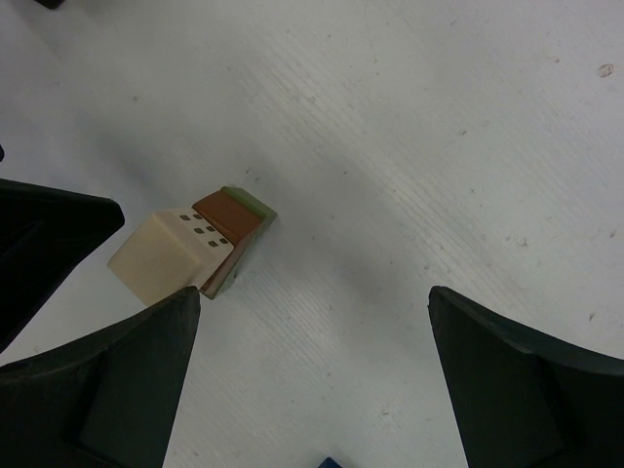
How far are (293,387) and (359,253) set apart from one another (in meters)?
0.10

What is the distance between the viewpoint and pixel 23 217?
129 millimetres

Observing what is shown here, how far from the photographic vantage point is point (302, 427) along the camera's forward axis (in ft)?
0.82

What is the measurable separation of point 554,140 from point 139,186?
25.4cm

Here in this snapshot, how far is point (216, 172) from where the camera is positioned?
0.794 feet

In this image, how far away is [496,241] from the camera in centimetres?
22.5

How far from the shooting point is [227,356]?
0.827ft

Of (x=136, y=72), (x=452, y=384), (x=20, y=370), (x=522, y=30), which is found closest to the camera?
(x=20, y=370)

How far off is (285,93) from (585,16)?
6.77 inches

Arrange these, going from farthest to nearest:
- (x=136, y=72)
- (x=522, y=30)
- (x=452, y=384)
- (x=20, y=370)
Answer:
(x=136, y=72), (x=522, y=30), (x=452, y=384), (x=20, y=370)

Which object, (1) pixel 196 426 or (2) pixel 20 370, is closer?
(2) pixel 20 370

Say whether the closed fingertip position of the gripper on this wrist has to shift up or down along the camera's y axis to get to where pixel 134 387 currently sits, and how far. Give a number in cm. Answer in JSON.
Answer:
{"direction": "down", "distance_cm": 1.9}

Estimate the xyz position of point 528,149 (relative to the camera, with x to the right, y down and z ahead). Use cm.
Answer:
(12.0, -5.2, 21.8)

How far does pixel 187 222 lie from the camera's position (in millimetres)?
166

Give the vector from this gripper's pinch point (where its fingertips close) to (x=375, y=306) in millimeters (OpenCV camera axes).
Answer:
(36, 23, 88)

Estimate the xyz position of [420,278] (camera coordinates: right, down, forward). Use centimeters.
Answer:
(6.1, 2.3, 23.2)

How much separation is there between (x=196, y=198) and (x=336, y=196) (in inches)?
3.54

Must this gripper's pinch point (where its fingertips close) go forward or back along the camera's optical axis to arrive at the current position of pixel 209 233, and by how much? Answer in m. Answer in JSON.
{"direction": "forward", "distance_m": 0.025}

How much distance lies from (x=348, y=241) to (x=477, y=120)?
4.03 inches

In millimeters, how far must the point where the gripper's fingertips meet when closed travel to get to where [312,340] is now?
106

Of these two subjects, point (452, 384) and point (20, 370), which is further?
point (452, 384)

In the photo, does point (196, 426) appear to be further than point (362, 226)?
Yes

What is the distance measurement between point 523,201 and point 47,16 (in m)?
0.32

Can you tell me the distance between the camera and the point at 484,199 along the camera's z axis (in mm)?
224

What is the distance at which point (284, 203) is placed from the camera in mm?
239

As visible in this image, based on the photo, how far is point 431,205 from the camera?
0.23 meters

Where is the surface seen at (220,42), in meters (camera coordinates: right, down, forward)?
(-0.061, -0.122, 0.234)
